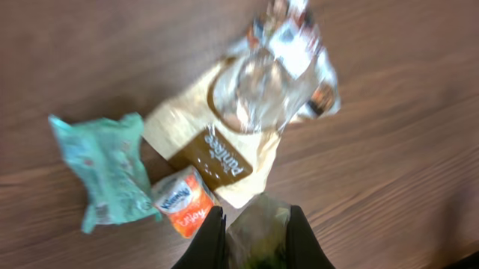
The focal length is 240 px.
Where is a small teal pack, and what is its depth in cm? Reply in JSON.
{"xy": [99, 142], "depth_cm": 22.4}
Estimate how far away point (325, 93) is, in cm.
29.3
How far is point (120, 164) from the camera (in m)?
0.23
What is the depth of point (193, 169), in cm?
25.6
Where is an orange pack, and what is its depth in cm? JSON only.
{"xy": [183, 198], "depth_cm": 24.6}
